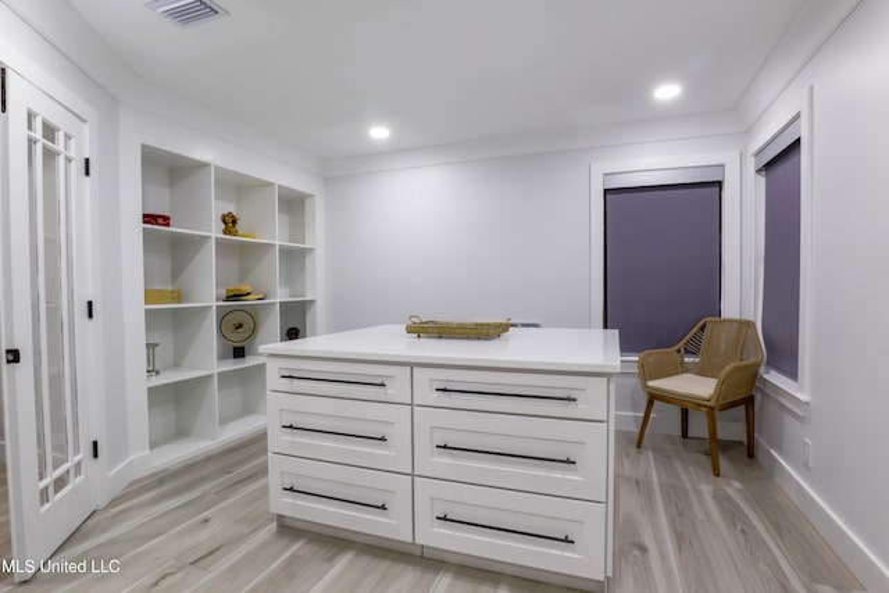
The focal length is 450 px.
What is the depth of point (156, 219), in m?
2.791
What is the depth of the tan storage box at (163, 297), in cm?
287.2
